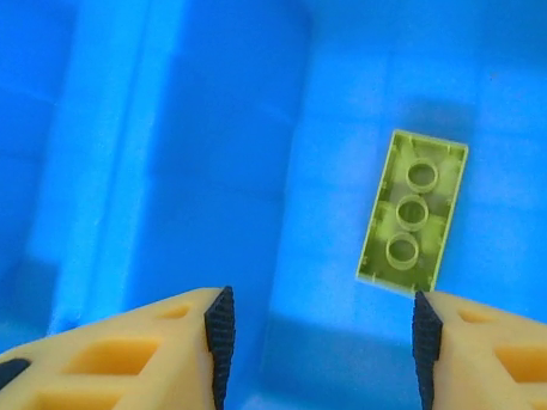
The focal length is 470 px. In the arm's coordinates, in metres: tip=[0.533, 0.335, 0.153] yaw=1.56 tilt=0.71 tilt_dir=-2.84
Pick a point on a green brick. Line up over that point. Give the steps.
Green brick: pixel (406, 239)
Where the gripper would land: (387, 276)
Gap right in the picture ~ 0.008 m
Gap up in the picture ~ 0.014 m
Picture right, in the arm's axes = (cos(yaw), sin(yaw)) = (cos(1.56), sin(1.56)) = (0.011, 1.000)
Picture up, in the arm's axes = (-sin(yaw), cos(yaw)) = (-1.000, 0.011)
Move = gap right * picture right + gap up * picture up = 0.008 * (0.011, 1.000) + 0.014 * (-1.000, 0.011) = (-0.014, 0.008) m
New position = tip + move = (0.533, 0.335) + (-0.014, 0.008) = (0.519, 0.343) m
Distance to move = sqrt((-0.014)**2 + 0.008**2) = 0.016 m
Lined up already (within 0.02 m)? 0.016 < 0.02, so yes
